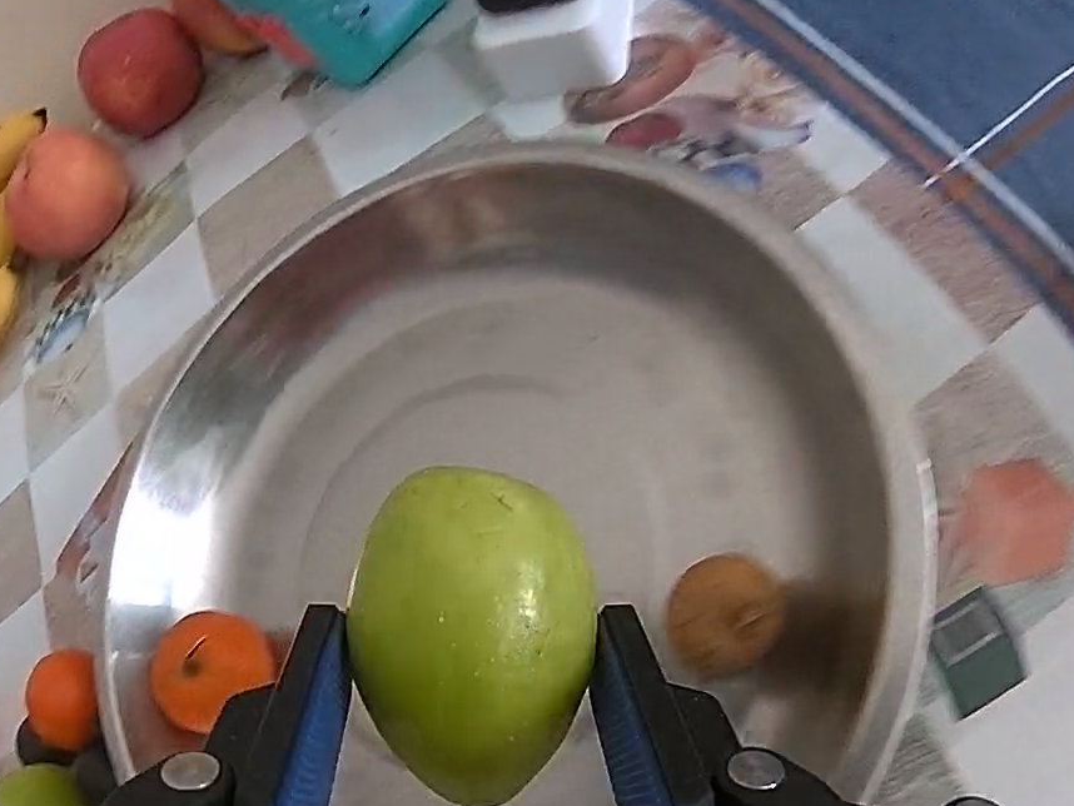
Toward the metal dish seen at (587, 323), the green fruit seen at (476, 600) must move in the image in this vertical direction: up.
the depth move for the green fruit seen at (476, 600) to reach the metal dish seen at (587, 323), relative to the camera, is farther
